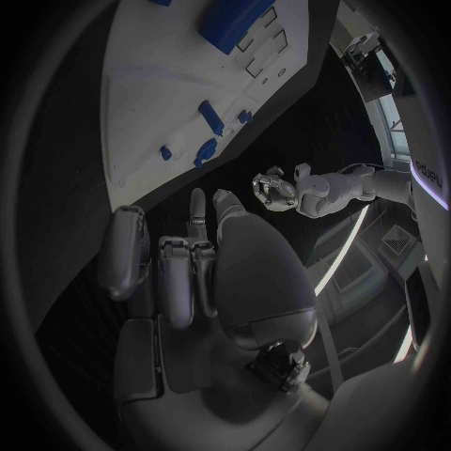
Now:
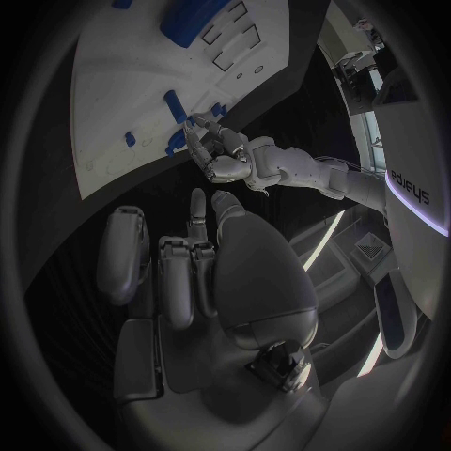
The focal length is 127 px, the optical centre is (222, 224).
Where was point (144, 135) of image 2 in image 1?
[176, 148]
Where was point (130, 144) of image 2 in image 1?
[166, 158]
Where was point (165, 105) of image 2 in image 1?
[200, 116]
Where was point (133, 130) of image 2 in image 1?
[168, 143]
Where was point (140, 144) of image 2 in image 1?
[172, 157]
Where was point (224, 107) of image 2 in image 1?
[249, 113]
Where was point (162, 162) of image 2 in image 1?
[189, 174]
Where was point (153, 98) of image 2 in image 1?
[188, 109]
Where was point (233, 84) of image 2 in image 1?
[259, 89]
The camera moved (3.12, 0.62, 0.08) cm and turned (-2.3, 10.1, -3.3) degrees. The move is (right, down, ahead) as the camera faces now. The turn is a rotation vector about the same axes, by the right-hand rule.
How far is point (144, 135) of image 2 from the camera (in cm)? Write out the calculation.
In image 1: (176, 148)
Lens distortion: too large to triangulate
Depth ≈ 17.5 cm
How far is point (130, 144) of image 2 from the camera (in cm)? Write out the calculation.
In image 1: (166, 158)
Lens distortion: too large to triangulate
Depth ≈ 14.0 cm
